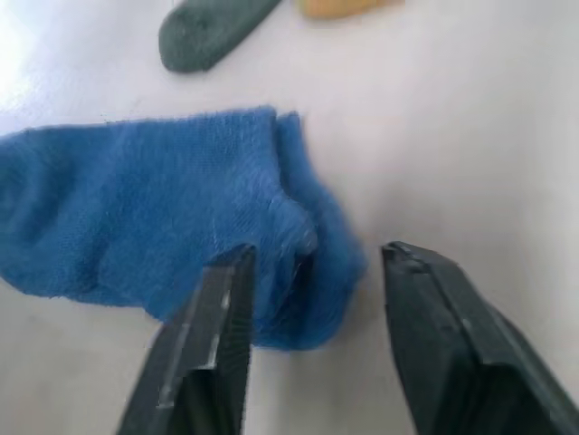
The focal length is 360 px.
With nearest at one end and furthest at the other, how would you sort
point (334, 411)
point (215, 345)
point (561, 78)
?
point (215, 345)
point (334, 411)
point (561, 78)

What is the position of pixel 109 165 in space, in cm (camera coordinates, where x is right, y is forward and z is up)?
(-6.8, 13.9, 2.0)

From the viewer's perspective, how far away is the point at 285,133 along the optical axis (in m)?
0.139

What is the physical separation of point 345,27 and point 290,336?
14.6cm

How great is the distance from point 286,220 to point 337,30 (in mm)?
117

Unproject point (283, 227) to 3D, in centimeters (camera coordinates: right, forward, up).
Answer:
(0.0, 10.4, -0.3)

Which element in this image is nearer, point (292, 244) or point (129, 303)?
point (292, 244)

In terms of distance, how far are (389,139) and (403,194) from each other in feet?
0.083

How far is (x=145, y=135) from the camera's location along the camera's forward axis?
13.9 centimetres

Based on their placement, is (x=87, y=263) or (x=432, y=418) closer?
(x=432, y=418)

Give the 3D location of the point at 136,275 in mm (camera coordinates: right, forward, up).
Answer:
(-52, 126, -21)

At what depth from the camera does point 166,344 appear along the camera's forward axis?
0.062 meters

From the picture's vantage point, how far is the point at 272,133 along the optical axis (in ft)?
0.426

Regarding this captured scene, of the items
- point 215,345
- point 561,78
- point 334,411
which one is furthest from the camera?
point 561,78

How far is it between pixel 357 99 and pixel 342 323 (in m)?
0.094

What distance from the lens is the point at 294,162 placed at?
0.129m

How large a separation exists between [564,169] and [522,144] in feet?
0.048

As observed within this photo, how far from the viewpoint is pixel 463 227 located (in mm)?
112

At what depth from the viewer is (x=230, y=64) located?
194mm

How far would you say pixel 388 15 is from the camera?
0.164 metres

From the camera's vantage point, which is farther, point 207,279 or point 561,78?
point 561,78

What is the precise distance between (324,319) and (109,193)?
0.092 metres

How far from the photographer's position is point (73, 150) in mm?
144
